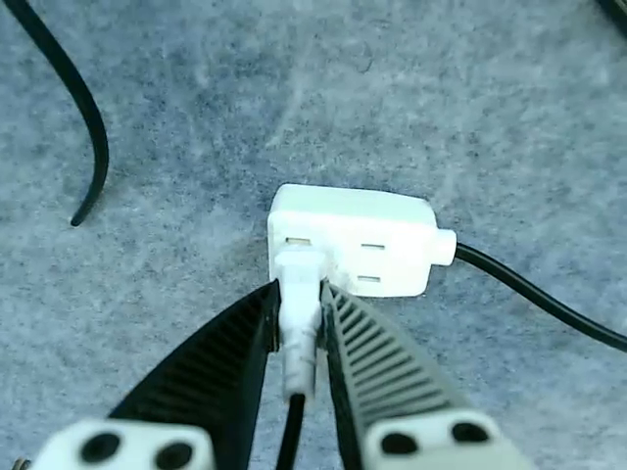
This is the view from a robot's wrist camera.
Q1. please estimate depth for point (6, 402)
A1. Roughly 0.270 m from the viewpoint.

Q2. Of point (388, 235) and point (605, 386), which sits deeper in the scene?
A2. Point (605, 386) is the more distant one.

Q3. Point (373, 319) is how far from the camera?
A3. Somewhere near 0.111 m.

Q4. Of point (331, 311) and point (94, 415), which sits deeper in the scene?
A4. Point (94, 415) is the more distant one.

